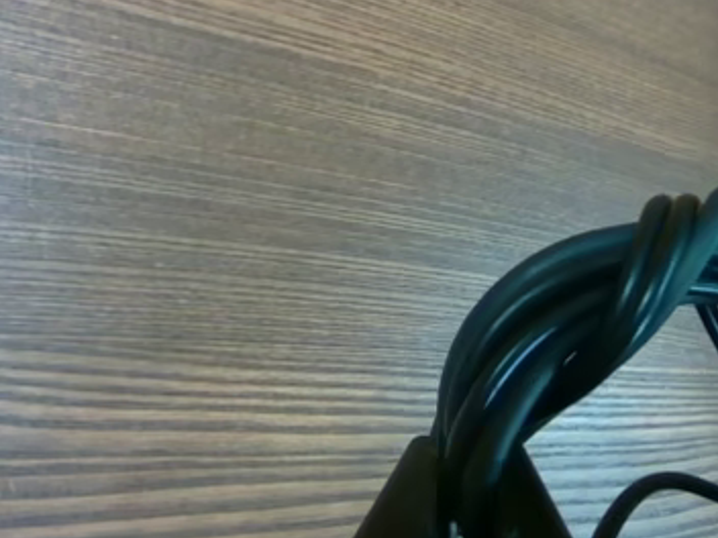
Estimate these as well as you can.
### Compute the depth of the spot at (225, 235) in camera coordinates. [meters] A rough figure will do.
0.26

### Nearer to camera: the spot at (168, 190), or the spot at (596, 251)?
spot at (596, 251)

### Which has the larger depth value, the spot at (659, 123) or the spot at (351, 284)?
spot at (659, 123)

